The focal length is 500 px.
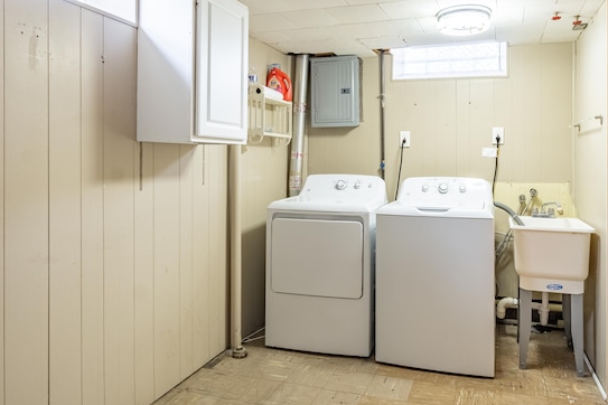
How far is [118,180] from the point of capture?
7.18 feet

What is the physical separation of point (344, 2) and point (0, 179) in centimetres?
187

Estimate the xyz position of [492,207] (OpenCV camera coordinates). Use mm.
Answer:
(1156, 30, 3066)

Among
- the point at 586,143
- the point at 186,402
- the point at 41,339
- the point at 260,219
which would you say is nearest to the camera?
the point at 41,339

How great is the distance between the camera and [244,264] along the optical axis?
342 centimetres

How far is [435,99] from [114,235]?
257cm

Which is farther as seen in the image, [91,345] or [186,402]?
[186,402]

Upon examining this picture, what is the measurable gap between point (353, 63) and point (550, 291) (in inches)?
84.2

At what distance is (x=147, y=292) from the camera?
241 centimetres

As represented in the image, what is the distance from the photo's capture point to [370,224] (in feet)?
10.0

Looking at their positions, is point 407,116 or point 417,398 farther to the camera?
point 407,116

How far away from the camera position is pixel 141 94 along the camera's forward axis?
7.45 feet

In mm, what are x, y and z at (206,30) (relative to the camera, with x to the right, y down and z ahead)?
(-450, -794, 2302)

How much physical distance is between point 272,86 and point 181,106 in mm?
1350

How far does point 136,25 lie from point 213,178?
3.22 feet

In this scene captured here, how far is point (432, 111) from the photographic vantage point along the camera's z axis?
377 centimetres

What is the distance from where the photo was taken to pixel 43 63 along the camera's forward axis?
1.81 meters

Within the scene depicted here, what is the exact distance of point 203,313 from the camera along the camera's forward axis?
290 cm

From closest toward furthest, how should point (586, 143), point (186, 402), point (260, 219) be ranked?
point (186, 402) < point (586, 143) < point (260, 219)

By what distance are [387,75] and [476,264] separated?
68.6 inches

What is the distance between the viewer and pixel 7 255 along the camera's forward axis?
170 centimetres

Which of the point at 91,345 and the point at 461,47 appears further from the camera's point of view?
the point at 461,47

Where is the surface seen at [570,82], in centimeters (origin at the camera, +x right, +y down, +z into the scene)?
(186, -84, 346)
